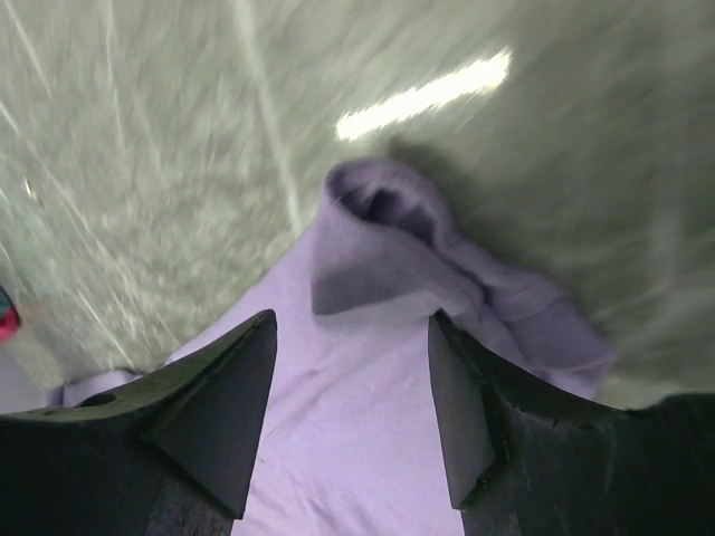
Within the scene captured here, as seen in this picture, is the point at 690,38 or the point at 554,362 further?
the point at 554,362

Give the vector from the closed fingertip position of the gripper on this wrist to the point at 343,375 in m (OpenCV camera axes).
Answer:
(-0.004, 0.028, 0.037)

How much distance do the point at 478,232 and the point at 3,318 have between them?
57.5cm

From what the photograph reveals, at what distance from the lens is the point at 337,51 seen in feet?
0.401

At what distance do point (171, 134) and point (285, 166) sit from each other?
0.203ft

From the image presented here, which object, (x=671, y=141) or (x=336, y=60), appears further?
(x=336, y=60)

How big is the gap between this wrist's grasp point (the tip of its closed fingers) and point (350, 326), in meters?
0.014

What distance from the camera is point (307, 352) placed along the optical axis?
0.613 ft

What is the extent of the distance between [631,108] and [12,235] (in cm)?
44.5

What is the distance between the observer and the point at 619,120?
94mm

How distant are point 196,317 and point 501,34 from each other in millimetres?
218

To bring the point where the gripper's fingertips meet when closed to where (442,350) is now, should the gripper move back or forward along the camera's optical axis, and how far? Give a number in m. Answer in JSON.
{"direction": "back", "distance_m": 0.031}

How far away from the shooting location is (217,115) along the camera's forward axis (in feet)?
0.528

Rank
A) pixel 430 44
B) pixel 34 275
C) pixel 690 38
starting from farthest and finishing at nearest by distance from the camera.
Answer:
pixel 34 275, pixel 430 44, pixel 690 38

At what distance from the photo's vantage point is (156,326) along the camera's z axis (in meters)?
0.292

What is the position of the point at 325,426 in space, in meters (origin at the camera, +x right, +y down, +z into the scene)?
(-0.020, 0.079, 0.215)

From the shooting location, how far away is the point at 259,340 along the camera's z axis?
0.416 ft

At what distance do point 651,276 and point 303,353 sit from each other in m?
0.132

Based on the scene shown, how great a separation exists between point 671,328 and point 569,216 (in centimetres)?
3.9

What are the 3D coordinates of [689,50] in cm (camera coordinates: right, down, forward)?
(6.1, -4.1, 8.3)

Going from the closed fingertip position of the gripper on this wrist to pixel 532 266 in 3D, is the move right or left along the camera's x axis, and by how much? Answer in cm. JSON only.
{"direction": "right", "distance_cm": 5.2}

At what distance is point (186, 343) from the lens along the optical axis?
27.9 cm

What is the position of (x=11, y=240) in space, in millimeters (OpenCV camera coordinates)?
(-305, -22, 373)

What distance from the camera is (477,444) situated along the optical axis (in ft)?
0.265

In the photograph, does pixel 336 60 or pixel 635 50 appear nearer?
pixel 635 50

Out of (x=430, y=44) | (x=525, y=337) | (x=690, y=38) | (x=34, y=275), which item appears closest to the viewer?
(x=690, y=38)

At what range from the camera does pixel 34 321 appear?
1.557ft
